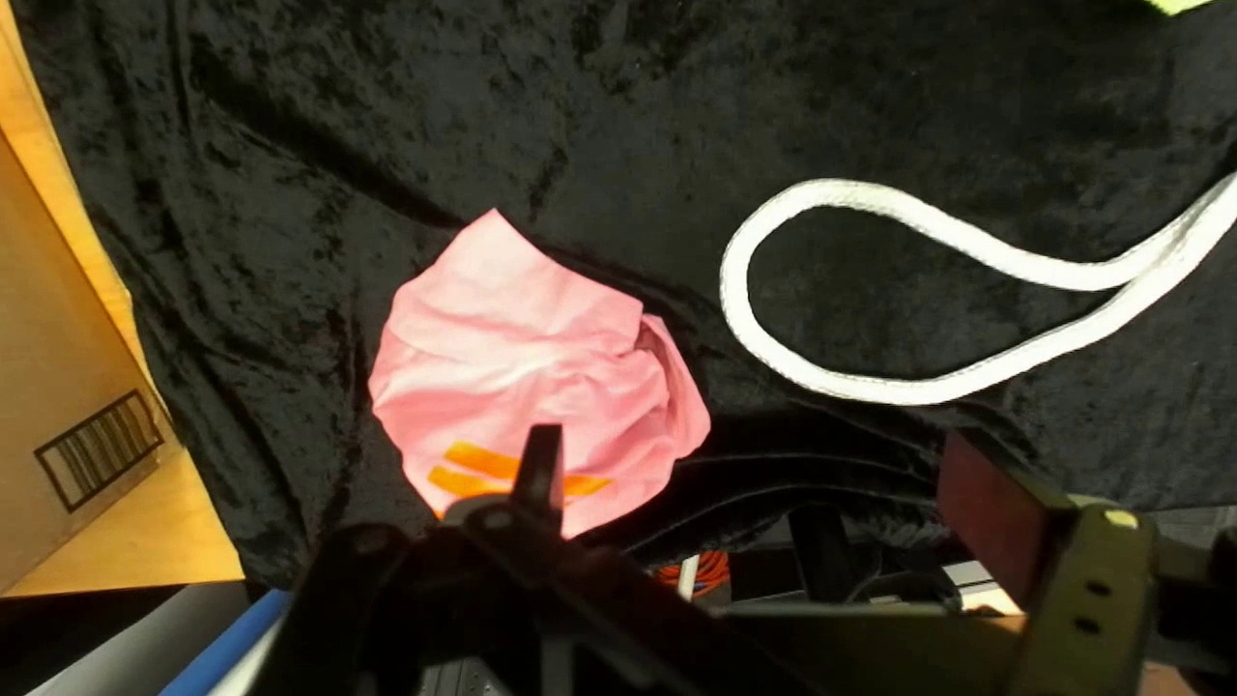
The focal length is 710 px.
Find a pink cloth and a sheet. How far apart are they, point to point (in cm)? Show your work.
Pink cloth: at (523, 357), depth: about 34.3 cm
Sheet: at (580, 127), depth: about 36.0 cm
Difference across the image: about 12.0 cm
Depth difference = 36.0 - 34.3 = 1.7 cm
Straight-line distance = sqrt(difference across the image^2 + depth difference^2) = sqrt(12.0^2 + 1.7^2) = 12.1 cm
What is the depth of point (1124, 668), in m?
0.077
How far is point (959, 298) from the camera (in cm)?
37.5
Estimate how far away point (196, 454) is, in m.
0.435
